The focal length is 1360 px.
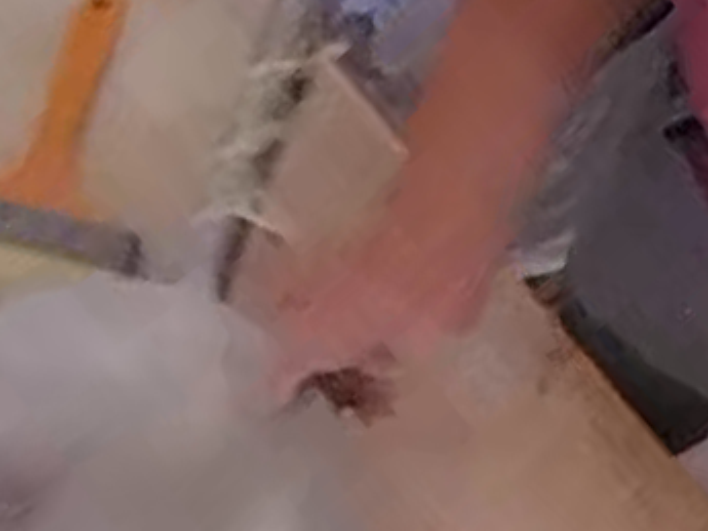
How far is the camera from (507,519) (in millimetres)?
769

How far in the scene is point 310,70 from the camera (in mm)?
727

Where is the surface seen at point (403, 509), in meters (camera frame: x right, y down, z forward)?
(0.028, 0.138, 0.761)

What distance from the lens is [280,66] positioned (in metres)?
0.716

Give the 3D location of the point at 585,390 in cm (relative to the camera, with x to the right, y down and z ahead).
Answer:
(13.4, 7.2, 77.7)

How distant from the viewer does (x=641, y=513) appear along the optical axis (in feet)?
2.526

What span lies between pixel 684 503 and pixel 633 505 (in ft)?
0.095

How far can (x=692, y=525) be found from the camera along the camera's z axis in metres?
0.766

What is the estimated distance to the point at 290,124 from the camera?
28.09 inches

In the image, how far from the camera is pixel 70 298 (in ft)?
2.280

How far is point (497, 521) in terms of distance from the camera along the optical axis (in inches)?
30.26

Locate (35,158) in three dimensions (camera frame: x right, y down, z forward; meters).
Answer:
(-0.185, -0.062, 0.798)

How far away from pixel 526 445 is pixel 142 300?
238 mm

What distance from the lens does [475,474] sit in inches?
30.33
